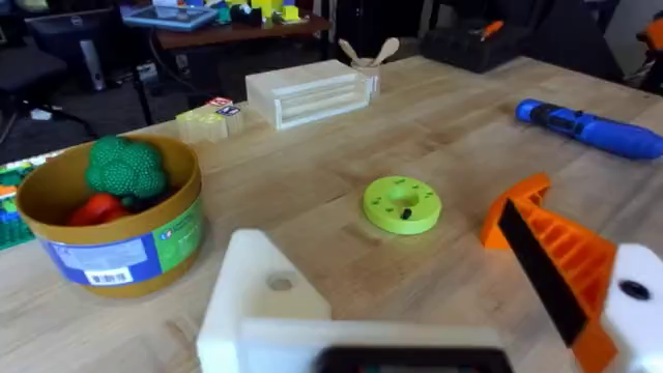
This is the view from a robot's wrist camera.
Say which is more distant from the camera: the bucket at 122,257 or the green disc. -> Of the bucket at 122,257 and the green disc, the one sitting further away is the green disc.
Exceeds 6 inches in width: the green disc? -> no
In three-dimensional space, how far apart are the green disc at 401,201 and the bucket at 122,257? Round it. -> The distance of the green disc at 401,201 from the bucket at 122,257 is about 12 inches.
